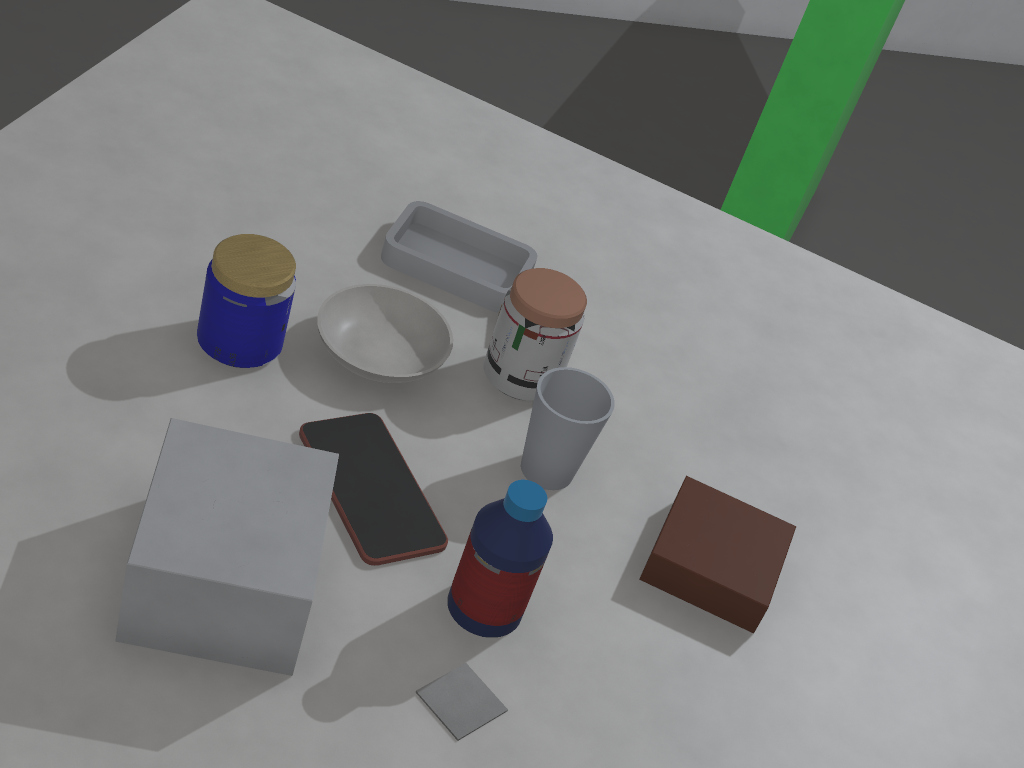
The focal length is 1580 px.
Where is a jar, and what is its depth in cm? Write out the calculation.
Position in the image: (534, 331)
Edge pixels: (511, 396), (558, 272)
Span in the image = √((558 − 511)² + (396 − 272)²) = 133 px
True span ≈ 11.8 cm
Distance from the camera = focal length × true span / span in the image = 1580 × 11.8 / 133 = 140.2 cm
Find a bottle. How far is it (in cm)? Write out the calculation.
Position in the image: (501, 562)
Edge pixels: (466, 543), (540, 572)
Span in the image = √((540 − 466)² + (572 − 543)²) = 79 px
True span ≈ 6.0 cm
Distance from the camera = focal length × true span / span in the image = 1580 × 6.0 / 79 = 120.0 cm
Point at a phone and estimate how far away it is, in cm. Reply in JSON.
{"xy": [376, 490], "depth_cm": 129.4}
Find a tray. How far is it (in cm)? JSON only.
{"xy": [455, 254], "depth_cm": 156.1}
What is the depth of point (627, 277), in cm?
161.1
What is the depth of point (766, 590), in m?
1.286
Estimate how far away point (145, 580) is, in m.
1.086
